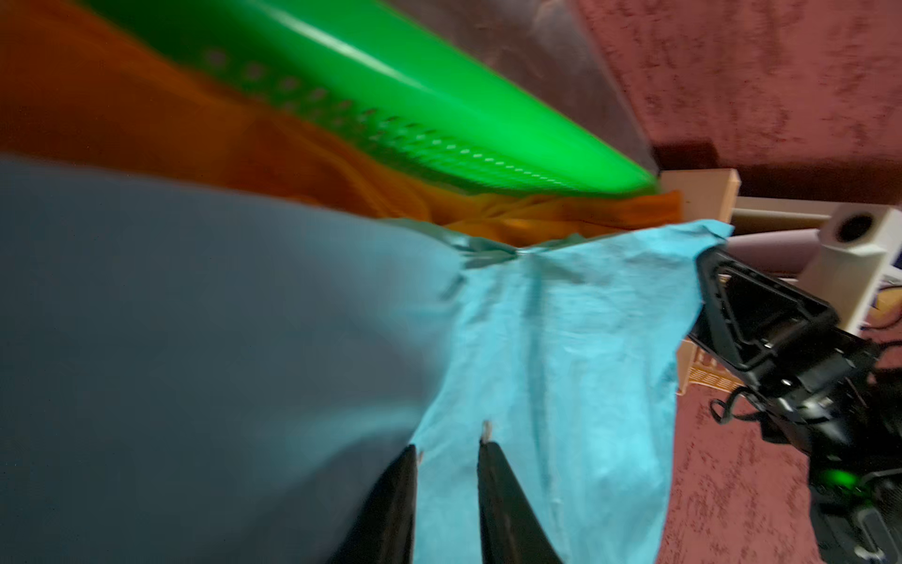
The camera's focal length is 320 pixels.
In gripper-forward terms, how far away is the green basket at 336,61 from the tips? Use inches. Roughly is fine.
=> 1
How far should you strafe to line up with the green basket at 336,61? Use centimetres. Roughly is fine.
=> 3 left
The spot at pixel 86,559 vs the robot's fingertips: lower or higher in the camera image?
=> lower
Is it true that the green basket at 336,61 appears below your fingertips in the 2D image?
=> no
